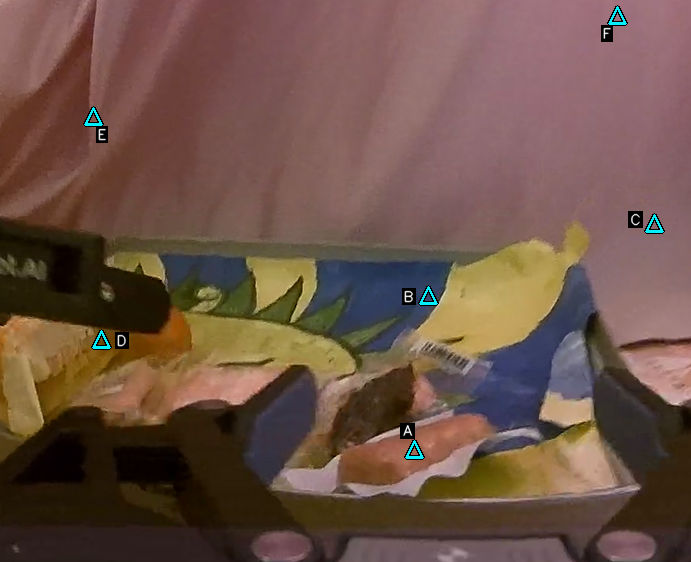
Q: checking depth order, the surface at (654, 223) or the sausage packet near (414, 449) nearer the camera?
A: The sausage packet near (414, 449)
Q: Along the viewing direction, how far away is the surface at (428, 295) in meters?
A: 0.399m
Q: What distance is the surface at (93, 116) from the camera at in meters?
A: 0.399m
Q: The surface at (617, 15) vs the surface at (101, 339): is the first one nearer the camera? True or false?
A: False
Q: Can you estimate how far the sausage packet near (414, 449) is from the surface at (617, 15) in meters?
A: 0.364m
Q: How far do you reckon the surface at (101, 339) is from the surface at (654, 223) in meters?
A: 0.438m
